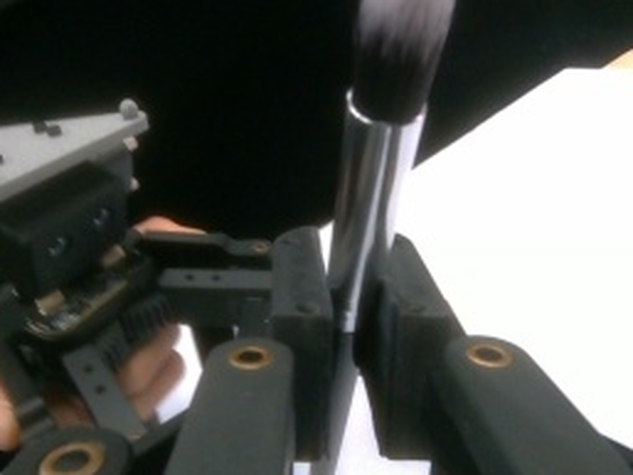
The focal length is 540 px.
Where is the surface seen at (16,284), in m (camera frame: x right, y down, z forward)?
(-0.100, 0.016, 0.172)

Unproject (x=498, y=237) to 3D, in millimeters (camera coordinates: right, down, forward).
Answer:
(123, 0, 370)

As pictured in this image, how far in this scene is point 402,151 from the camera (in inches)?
2.76

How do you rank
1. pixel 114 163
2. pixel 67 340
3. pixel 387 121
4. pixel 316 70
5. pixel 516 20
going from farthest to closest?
1. pixel 516 20
2. pixel 316 70
3. pixel 114 163
4. pixel 67 340
5. pixel 387 121

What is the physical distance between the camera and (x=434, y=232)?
40.5 centimetres

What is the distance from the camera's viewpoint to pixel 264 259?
20.4 centimetres

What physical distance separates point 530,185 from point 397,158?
365 millimetres

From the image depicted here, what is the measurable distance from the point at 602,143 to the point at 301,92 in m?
0.694

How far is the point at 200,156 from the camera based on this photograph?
1.025m

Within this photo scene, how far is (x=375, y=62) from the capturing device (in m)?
0.062

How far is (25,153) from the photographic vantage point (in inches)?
6.55

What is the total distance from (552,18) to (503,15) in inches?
4.32

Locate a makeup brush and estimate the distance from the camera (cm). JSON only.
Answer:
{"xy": [370, 215], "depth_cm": 7.7}

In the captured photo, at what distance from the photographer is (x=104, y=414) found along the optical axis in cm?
14.8

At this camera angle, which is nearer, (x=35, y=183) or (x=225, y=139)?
(x=35, y=183)

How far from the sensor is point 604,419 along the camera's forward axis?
24.0cm

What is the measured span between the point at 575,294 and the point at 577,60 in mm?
1090

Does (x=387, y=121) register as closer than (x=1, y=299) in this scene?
Yes
